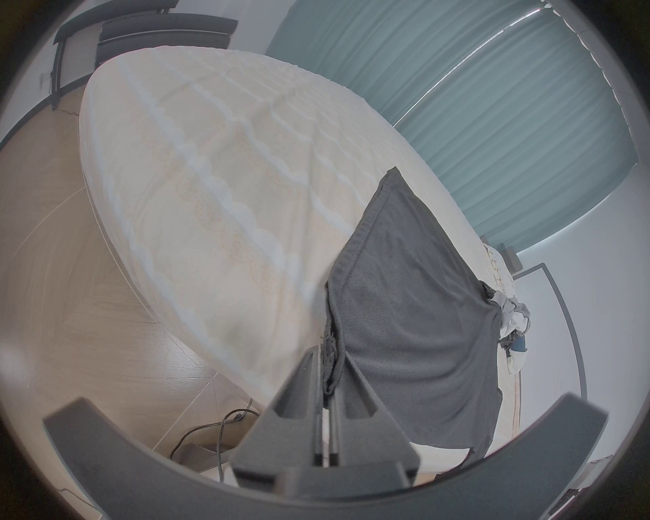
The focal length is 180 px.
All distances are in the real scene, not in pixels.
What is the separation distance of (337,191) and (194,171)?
0.485 feet

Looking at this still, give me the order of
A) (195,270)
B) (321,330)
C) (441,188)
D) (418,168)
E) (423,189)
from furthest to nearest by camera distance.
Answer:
(441,188) > (418,168) > (423,189) > (321,330) > (195,270)

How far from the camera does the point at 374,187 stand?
0.26 metres

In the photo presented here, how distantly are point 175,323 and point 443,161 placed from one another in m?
1.79

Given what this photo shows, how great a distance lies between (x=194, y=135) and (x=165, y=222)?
0.10m

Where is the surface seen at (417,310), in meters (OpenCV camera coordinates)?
(0.111, 0.060, 0.189)

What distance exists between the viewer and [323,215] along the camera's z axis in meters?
0.17

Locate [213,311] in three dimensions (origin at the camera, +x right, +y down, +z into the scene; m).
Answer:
(-0.066, 0.031, 0.093)

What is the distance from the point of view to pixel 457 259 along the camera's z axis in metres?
0.34

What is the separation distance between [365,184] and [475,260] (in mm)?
712

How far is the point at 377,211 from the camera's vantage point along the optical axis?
8.75 inches

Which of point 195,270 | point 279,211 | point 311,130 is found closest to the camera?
point 195,270

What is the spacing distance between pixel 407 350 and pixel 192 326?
0.18 meters

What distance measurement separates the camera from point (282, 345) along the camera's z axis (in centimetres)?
10.2

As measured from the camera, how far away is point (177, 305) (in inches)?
3.54

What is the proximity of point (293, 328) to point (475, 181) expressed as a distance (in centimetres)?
182.9

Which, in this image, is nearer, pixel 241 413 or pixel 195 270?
pixel 195 270

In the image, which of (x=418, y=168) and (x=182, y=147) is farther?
(x=418, y=168)

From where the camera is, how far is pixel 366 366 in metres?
0.12

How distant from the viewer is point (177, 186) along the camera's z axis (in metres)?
0.10

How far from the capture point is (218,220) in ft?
0.36

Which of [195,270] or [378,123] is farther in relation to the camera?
[378,123]

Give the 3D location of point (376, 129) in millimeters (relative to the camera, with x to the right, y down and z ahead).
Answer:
(204, -499, 562)
